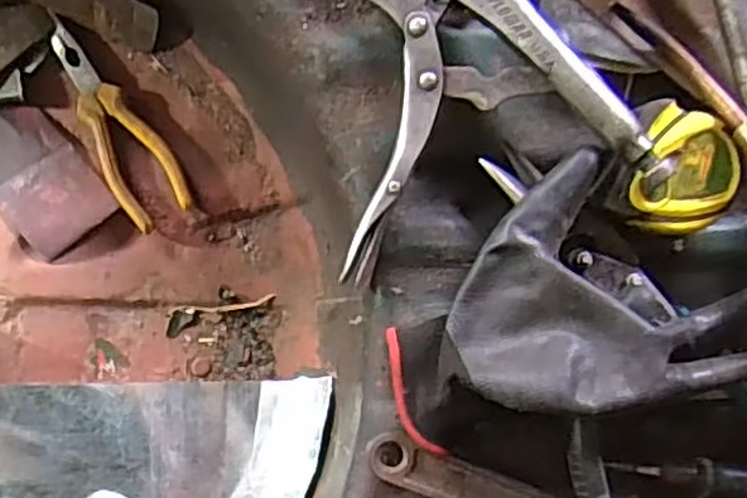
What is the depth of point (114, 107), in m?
0.555
